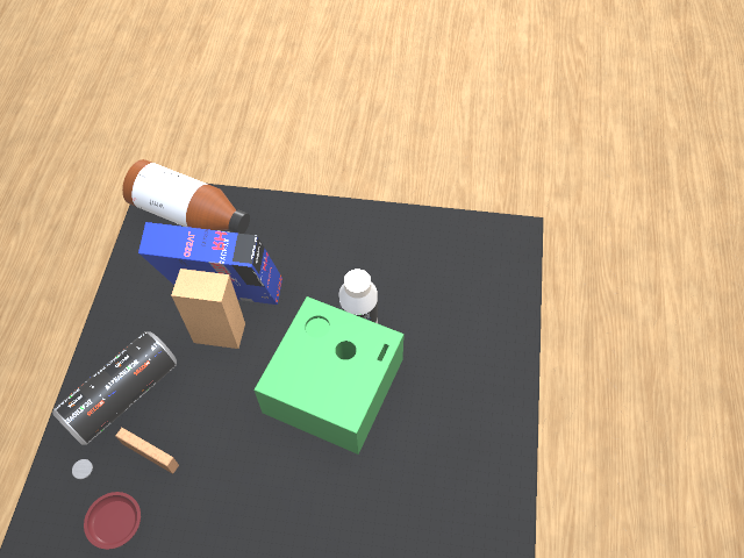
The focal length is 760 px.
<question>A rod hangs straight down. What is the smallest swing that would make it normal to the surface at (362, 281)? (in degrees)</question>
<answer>1 degree.</answer>
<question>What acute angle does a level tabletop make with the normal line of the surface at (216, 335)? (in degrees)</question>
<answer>0 degrees.</answer>
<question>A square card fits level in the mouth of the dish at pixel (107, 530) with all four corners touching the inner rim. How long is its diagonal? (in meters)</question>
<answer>0.05 m.</answer>
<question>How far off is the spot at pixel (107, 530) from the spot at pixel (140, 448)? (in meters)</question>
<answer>0.09 m.</answer>
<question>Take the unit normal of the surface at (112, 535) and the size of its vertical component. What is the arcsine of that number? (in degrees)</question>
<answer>90 degrees.</answer>
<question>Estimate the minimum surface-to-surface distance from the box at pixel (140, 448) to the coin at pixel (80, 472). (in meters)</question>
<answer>0.04 m.</answer>
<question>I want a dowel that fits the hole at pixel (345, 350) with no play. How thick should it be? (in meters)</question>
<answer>0.02 m.</answer>
